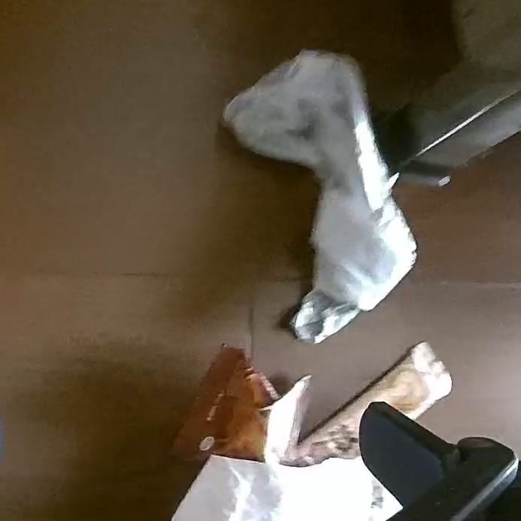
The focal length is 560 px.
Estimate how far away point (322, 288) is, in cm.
25.8
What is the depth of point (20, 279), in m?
0.256
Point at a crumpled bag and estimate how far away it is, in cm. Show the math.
Pixel: (337, 194)
Endpoints: (283, 62), (361, 314)
Span in pixels = sqrt((361 - 283)^2 + (314 - 62)^2) = 264 px
True span ≈ 12.3 cm
Depth = focal length * true span / span in pixels = 560 * 12.3 / 264 = 26.1 cm
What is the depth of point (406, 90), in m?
0.301
